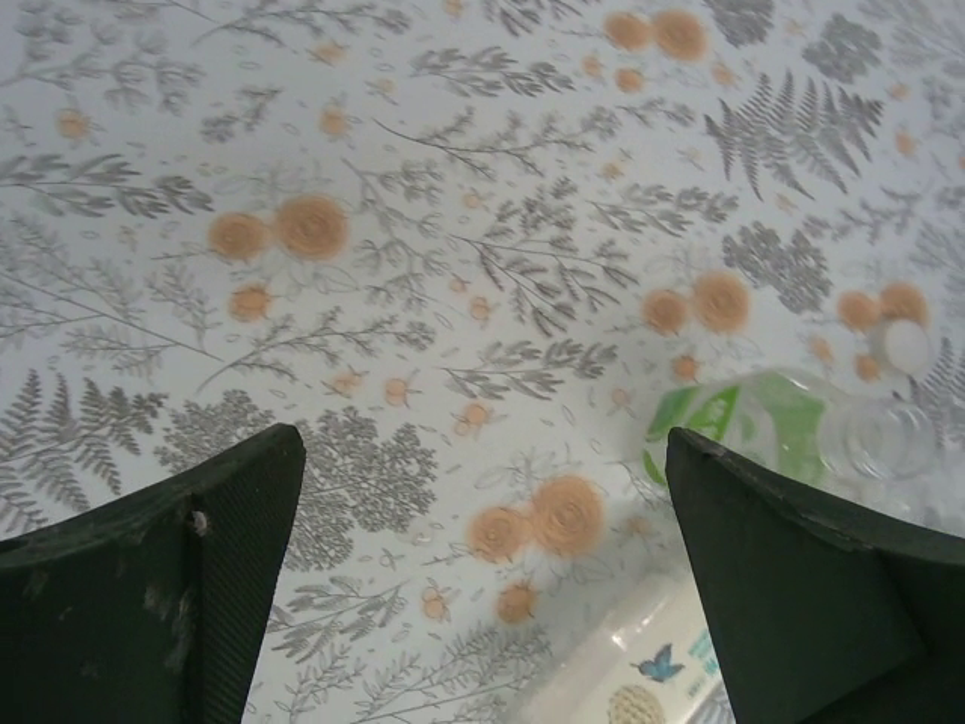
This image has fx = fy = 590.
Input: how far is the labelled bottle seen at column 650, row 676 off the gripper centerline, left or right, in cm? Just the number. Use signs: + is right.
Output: +8.0
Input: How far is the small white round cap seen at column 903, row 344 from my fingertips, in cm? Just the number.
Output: 38.3
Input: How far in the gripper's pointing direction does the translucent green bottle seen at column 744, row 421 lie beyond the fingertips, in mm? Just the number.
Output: 70
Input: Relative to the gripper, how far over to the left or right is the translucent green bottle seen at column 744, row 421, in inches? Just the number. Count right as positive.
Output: +4.6
